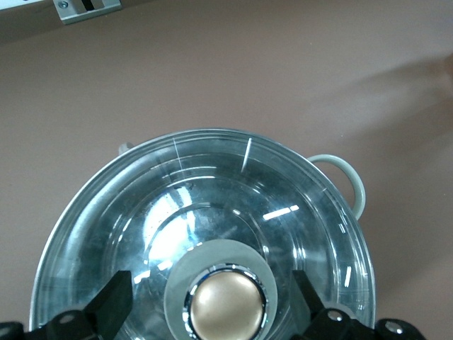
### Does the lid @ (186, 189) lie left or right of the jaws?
left

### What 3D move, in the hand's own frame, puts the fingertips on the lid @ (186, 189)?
left 2.1 centimeters, then up 4.6 centimeters, then forward 4.5 centimeters

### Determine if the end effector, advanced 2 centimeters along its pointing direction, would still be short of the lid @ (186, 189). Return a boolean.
true

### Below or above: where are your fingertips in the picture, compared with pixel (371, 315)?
above

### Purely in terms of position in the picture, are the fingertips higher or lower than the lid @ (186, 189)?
lower

